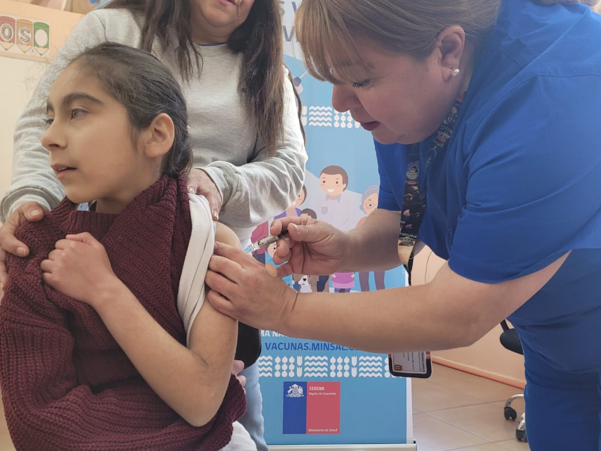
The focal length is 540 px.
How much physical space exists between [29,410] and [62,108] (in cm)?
51

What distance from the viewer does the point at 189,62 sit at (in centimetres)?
120

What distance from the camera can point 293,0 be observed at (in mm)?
2786

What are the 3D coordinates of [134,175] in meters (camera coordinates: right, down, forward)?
(-0.30, -0.09, 0.97)

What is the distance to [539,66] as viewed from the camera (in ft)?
2.83

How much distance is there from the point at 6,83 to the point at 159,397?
12.4ft

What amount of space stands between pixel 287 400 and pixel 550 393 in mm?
1635

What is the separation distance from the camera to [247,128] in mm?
1247

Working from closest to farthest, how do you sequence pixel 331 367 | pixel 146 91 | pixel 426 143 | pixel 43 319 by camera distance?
pixel 43 319 < pixel 146 91 < pixel 426 143 < pixel 331 367

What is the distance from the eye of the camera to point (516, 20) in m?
0.95

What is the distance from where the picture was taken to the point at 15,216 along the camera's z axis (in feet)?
3.19

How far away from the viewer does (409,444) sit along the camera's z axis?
2.70 metres

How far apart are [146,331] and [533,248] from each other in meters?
0.61

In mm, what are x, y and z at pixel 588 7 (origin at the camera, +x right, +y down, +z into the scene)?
(523, -396, 998)

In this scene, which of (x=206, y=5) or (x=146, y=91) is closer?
(x=146, y=91)

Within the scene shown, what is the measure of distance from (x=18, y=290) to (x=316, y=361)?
2.02 metres

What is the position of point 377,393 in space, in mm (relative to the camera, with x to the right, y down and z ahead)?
(392, 851, 2724)

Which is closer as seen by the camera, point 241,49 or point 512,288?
point 512,288

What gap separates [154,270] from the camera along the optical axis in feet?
2.96

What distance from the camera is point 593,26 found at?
939 mm

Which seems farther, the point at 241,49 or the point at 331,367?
the point at 331,367

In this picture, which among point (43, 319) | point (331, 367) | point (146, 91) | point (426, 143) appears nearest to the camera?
point (43, 319)

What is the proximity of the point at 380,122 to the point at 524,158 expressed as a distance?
31 cm
